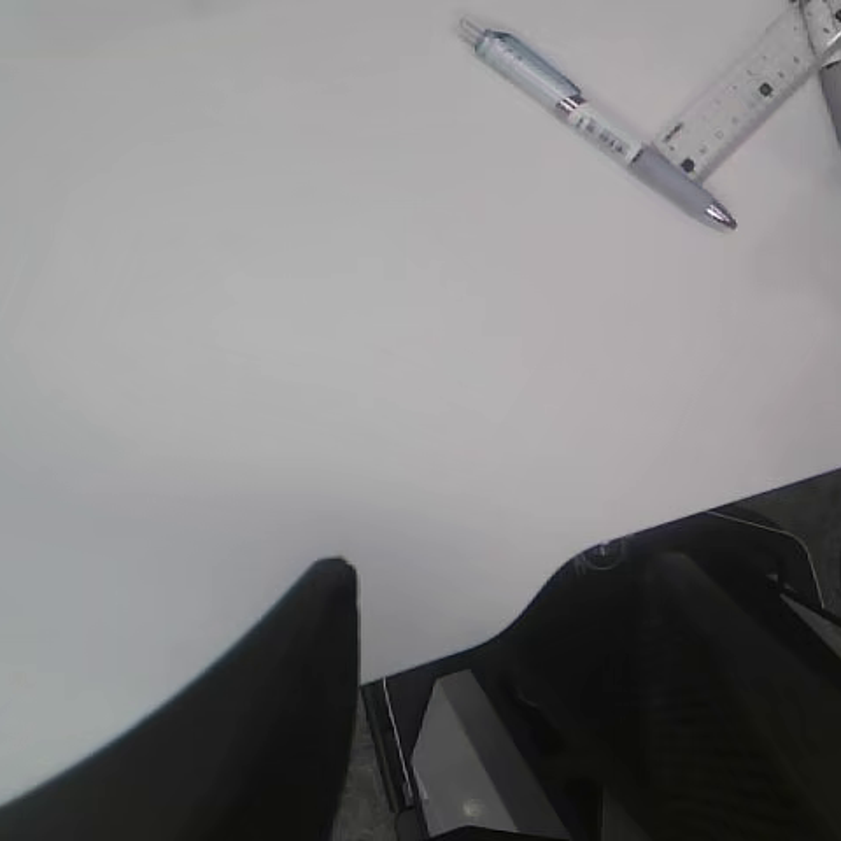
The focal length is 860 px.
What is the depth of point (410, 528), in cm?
35.8
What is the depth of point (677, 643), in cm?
10.1
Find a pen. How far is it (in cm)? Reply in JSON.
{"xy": [503, 51], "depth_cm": 36.9}
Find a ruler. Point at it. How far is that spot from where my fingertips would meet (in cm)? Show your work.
Where the fingertips would meet: at (503, 620), depth ≈ 12.0 cm
Ruler: at (698, 141), depth ≈ 39.0 cm
Ahead = object depth - fingertip depth = 39.0 - 12.0 = 27.0 cm
Right of the fingertips ≈ 9.3 cm
Down from the fingertips ≈ -14.5 cm
Total distance = √(ahead² + right² + down²) = √(27.0² + 9.3² + (-14.5)²) = 32.0 cm
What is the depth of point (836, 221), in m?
0.40
